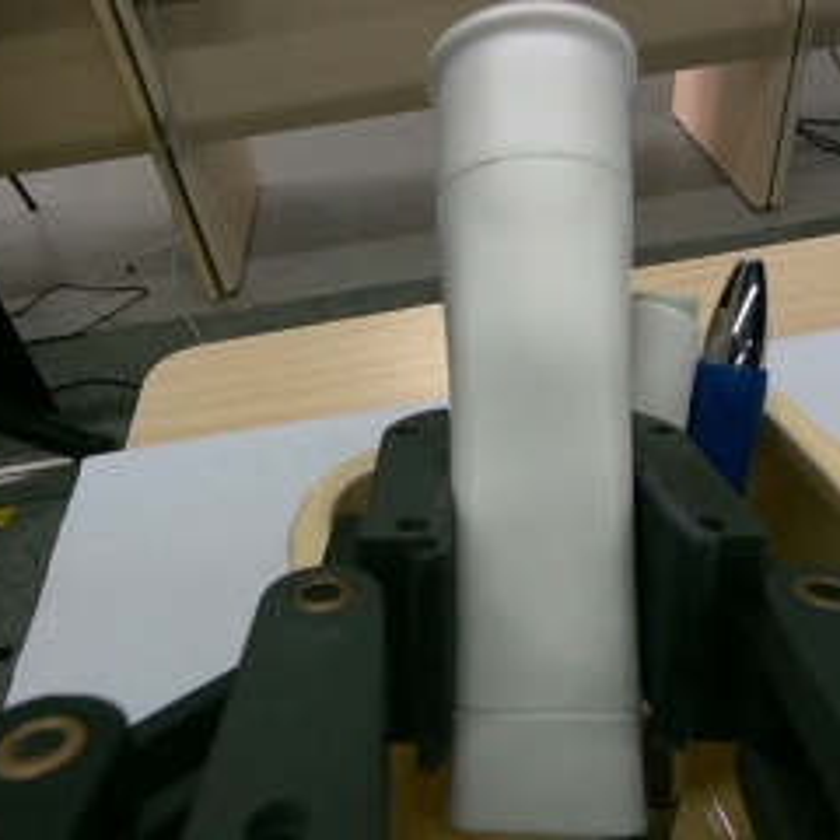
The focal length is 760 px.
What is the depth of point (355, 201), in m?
1.919
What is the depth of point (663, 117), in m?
2.009
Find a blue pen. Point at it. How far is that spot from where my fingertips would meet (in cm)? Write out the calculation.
Where the fingertips would meet: at (530, 471), depth ≈ 11.4 cm
Blue pen: at (726, 411), depth ≈ 11.3 cm
Ahead = object depth − fingertip depth = 11.3 − 11.4 = -0.1 cm
Right of the fingertips ≈ 2.9 cm
Down from the fingertips ≈ -0.9 cm
Total distance = √(ahead² + right² + down²) = √((-0.1)² + 2.9² + (-0.9)²) = 3.0 cm
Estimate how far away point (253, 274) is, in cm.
171.0
